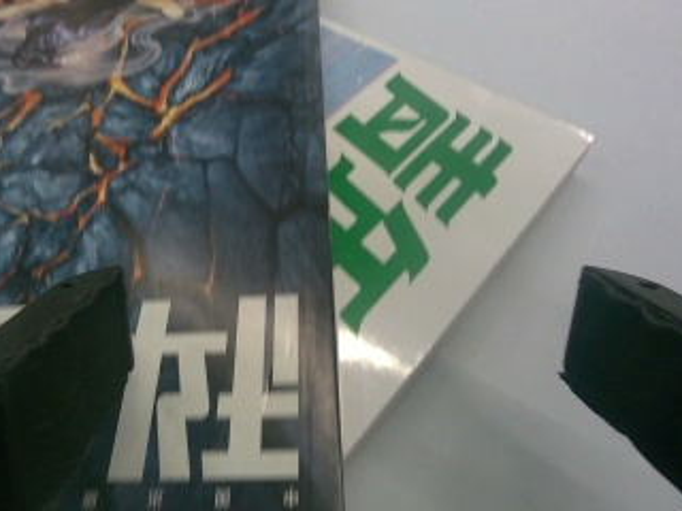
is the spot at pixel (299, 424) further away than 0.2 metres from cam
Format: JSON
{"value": false}
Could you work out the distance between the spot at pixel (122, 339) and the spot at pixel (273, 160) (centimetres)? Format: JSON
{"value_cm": 7.4}
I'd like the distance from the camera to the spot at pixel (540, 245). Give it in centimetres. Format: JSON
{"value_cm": 15.1}
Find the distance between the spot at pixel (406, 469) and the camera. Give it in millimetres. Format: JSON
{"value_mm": 114}
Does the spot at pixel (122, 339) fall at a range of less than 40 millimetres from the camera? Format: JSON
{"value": false}
